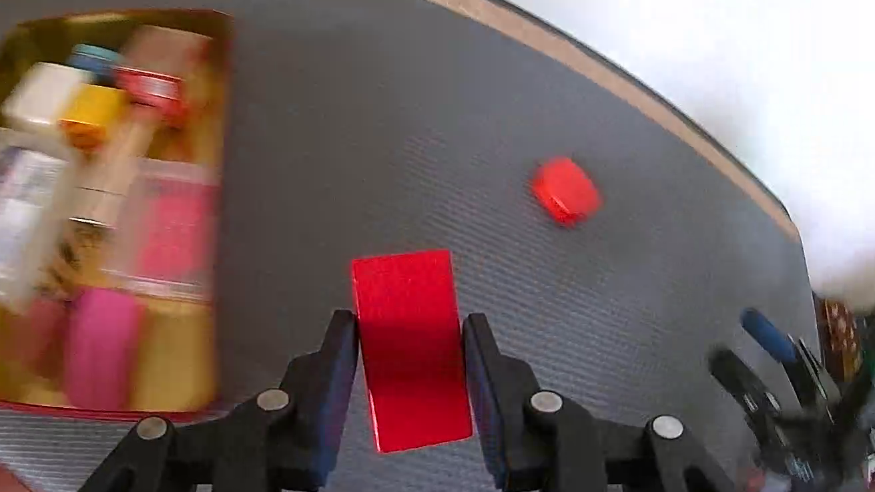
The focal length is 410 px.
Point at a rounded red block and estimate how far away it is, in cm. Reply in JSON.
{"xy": [566, 189], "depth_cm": 28.2}
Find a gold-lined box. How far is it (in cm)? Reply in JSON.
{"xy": [201, 392], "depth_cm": 16.2}
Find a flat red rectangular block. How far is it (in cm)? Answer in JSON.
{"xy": [410, 346], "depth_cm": 11.2}
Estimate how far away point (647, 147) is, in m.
0.406
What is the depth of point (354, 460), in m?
0.172
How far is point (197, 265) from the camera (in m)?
0.186
